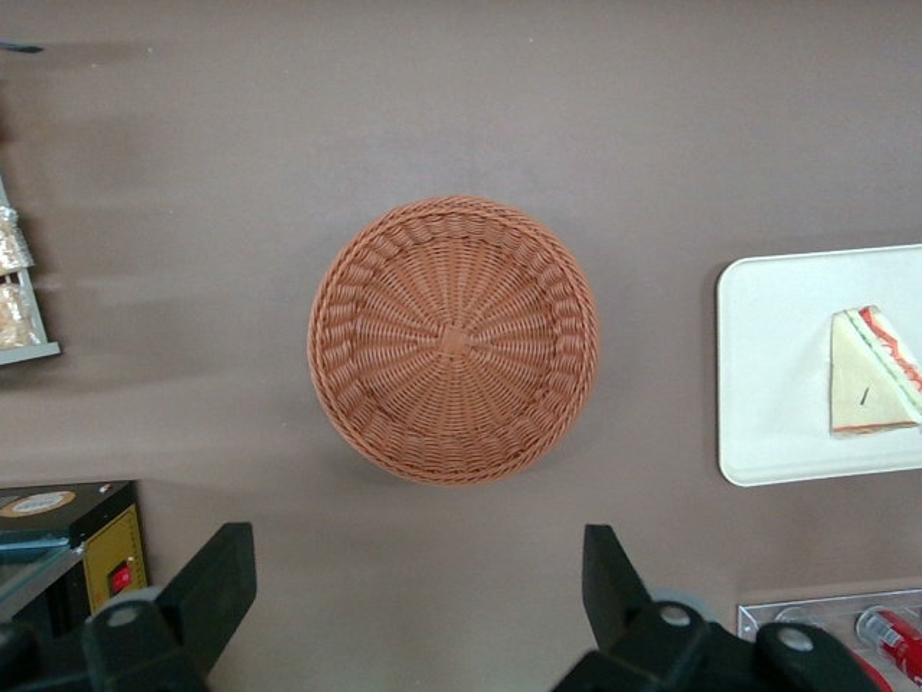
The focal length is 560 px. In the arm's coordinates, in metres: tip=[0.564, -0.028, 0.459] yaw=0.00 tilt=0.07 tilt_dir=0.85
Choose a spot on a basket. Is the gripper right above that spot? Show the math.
Basket: at (454, 340)
Going straight down, the gripper lands at: (433, 354)
Error right in the picture ≈ 0.023 m
Error up in the picture ≈ 0.015 m
Picture right, in the arm's axes = (cos(yaw), sin(yaw)) = (cos(0.00), sin(0.00)) = (1.000, 0.000)
Picture up, in the arm's axes = (-sin(yaw), cos(yaw)) = (0.000, 1.000)
Move = error right × picture right + error up × picture up = 0.023 × (1.000, 0.000) + 0.015 × (0.000, 1.000) = (0.023, 0.015) m
Target = tip + move = (0.564, -0.028) + (0.023, 0.015) = (0.587, -0.013) m
Distance to move = √(0.023² + 0.015²) = 0.027 m
Lined up (within 0.02 m)? 0.027 ≥ 0.02, so no
